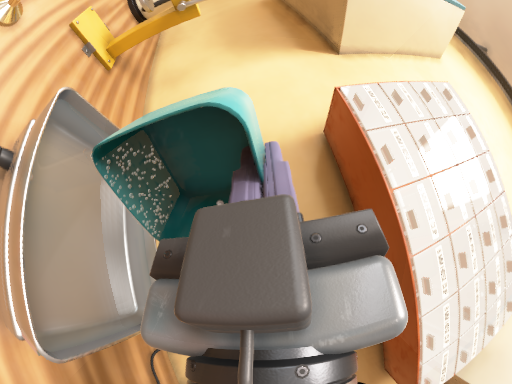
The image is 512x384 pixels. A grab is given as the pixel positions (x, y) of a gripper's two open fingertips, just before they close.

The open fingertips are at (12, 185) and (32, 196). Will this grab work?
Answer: Yes

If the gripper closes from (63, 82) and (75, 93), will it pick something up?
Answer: No

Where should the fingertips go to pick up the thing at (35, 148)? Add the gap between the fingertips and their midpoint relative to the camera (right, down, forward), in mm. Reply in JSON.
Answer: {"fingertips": [[7, 194], [34, 203]], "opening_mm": 27, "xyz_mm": [-173, 5, 70]}

